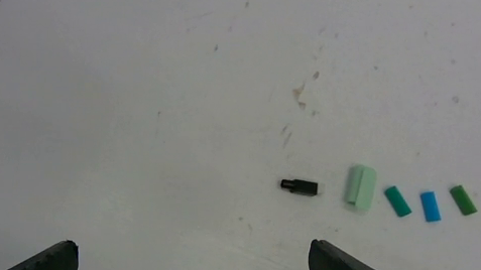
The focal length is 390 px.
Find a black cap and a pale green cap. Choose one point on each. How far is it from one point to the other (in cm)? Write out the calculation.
Black cap: at (299, 185), depth ~ 37.1 cm
Pale green cap: at (361, 187), depth ~ 37.7 cm
Difference across the image ~ 6.1 cm
Depth difference = 37.7 - 37.1 = 0.6 cm
Distance = sqrt(difference across the image**2 + depth difference**2) = sqrt(6.1**2 + 0.6**2) = 6.1 cm
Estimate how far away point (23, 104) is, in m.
0.351
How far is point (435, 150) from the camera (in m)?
0.413
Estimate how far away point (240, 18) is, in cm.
40.4
